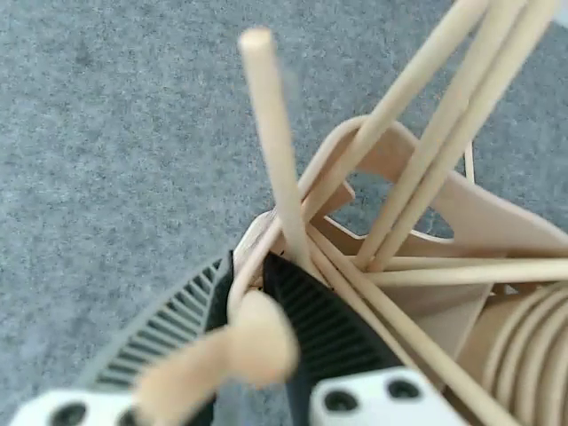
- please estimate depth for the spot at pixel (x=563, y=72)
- 33.8 centimetres
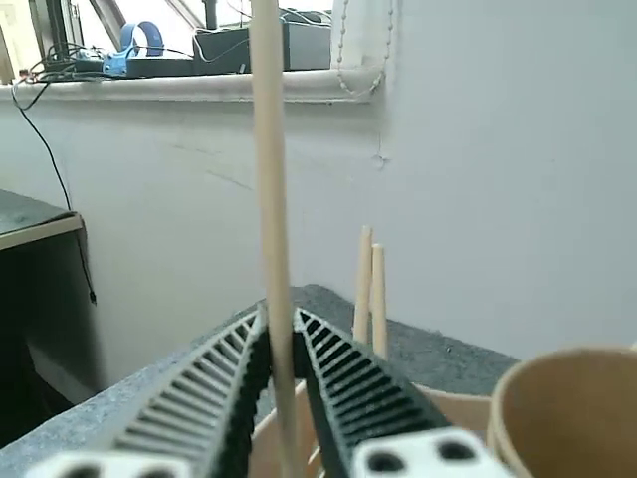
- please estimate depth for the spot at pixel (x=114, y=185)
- 80.1 centimetres
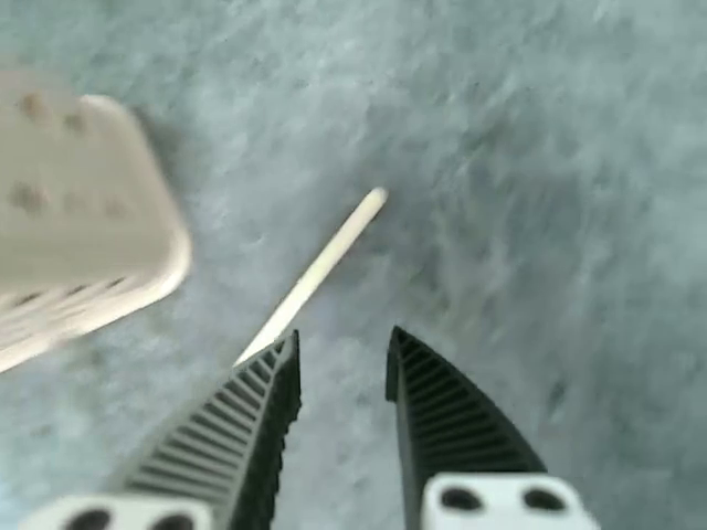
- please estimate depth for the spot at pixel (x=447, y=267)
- 15.2 centimetres
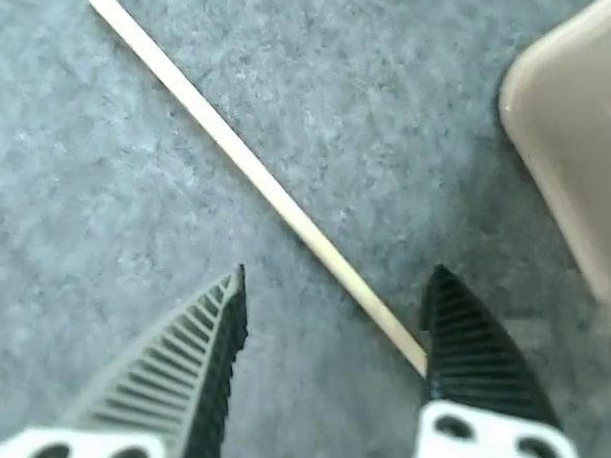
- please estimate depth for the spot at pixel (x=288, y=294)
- 15.1 centimetres
